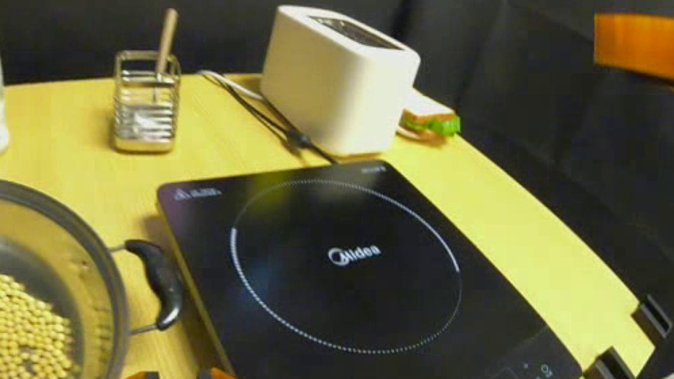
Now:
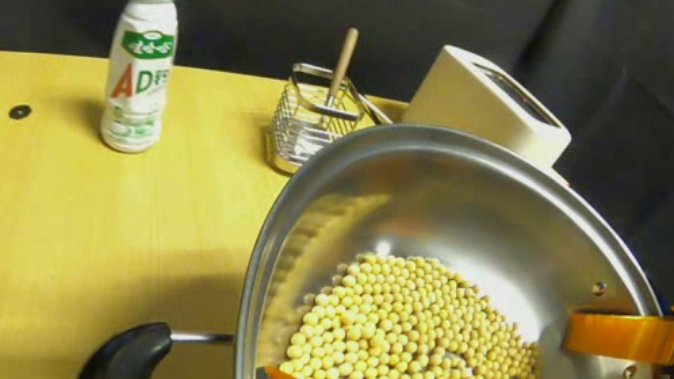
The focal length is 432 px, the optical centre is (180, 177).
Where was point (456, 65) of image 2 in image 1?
[291, 21]
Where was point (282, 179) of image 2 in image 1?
[121, 158]
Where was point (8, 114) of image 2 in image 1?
out of view
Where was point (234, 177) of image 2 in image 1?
[75, 165]
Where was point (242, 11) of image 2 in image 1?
[93, 23]
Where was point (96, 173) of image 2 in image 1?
out of view
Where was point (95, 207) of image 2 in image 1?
out of view
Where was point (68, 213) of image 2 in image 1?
out of view
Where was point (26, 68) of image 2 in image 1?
out of view
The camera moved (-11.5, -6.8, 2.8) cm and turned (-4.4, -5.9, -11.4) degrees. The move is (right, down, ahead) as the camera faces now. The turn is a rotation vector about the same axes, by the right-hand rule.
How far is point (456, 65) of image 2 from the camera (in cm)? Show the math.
In image 1: (291, 21)
Lens distortion: too large to triangulate
Depth by eye ~ 49.2 cm
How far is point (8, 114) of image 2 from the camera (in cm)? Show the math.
In image 1: out of view, so can't triangulate
Depth by eye ~ 47.2 cm
